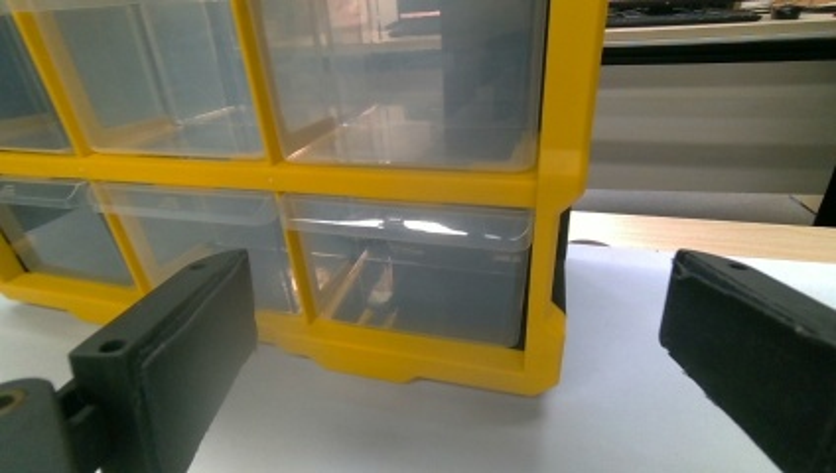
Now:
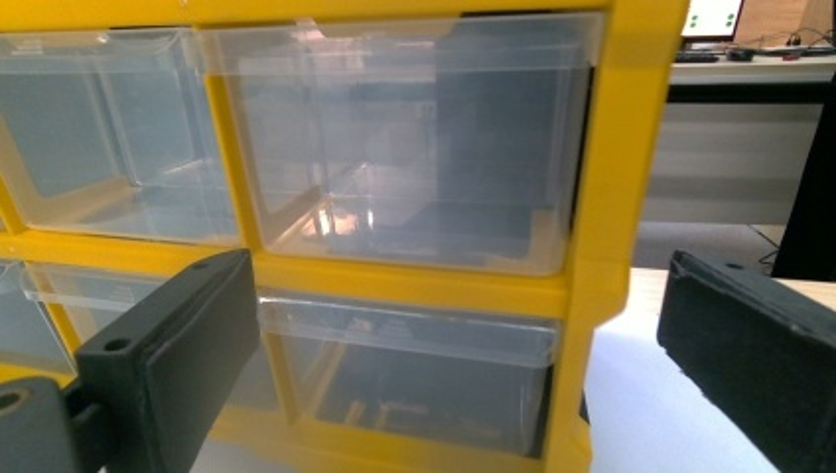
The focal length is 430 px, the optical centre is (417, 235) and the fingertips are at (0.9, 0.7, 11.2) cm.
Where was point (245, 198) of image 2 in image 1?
[268, 116]
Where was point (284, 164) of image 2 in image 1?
[303, 94]
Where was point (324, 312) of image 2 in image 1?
[336, 209]
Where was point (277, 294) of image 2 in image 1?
[295, 196]
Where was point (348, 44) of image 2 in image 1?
out of view
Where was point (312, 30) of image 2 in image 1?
out of view
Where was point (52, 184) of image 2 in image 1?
[110, 116]
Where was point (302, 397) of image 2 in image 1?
[320, 300]
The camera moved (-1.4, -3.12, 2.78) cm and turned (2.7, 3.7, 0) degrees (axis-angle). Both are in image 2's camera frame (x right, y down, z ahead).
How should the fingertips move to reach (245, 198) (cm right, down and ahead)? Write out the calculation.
In image 1: (268, 116)
Lens distortion: small
Corrected for the turn = (268, 116) rotated by (-2.7, -3.7, 0) degrees = (238, 135)
Parallax in y = 135 − 198 = -63 px
Pixels from centre = 135 − 235 = -100 px
Depth = (focal length × move down − pixels from centre × move ahead) ÷ parallax = (430 × (-3.12) − (-100) × 2.78) ÷ (-63) = (-1341.6 − (-278)) ÷ (-63) = -1063.6 ÷ (-63) = 16.9 cm
Right of the camera = (x − centre x) × depth ÷ focal length = (245 − 417) × 16.9 ÷ 430 = -6.8 cm
Down from the camera = (y − centre y) × depth ÷ focal length = (198 − 235) × 16.9 ÷ 430 = -1.5 cm
From the fingertips = (right, down, depth) − fingertips = (-6.8, -1.5, 16.9) − (0.9, 0.7, 11.2) = (-7.7, -2.2, 5.7) cm
Between the fingers? no
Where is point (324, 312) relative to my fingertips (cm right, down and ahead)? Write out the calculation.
In image 1: (336, 209)
Lens distortion: small
Corrected for the turn = (336, 209) rotated by (-2.7, -3.7, 0) degrees = (307, 229)
Parallax in y = 229 − 312 = -83 px
Pixels from centre = 229 − 235 = -6 px
Depth = (focal length × move down − pixels from centre × move ahead) ÷ parallax = (430 × (-3.12) − (-6) × 2.78) ÷ (-83) = (-1341.6 − (-16.68)) ÷ (-83) = -1324.92 ÷ (-83) = 16.0 cm
Right of the camera = (x − centre x) × depth ÷ focal length = (324 − 417) × 16.0 ÷ 430 = -3.5 cm
Down from the camera = (y − centre y) × depth ÷ focal length = (312 − 235) × 16.0 ÷ 430 = 2.9 cm
From the fingertips = (right, down, depth) − fingertips = (-3.5, 2.9, 16.0) − (0.9, 0.7, 11.2) = (-4.4, 2.2, 4.8) cm
Between the fingers? no
